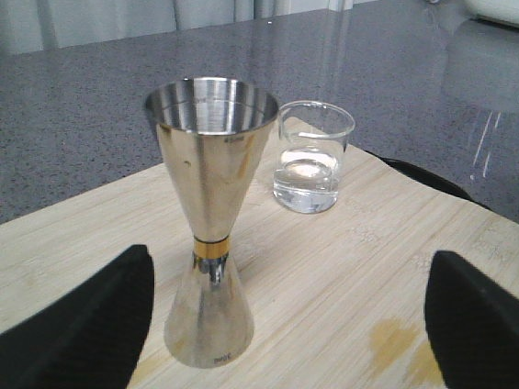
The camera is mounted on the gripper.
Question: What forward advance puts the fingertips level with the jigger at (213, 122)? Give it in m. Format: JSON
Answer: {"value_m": 0.068}

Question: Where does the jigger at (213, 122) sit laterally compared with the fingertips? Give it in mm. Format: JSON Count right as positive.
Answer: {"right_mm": -29}

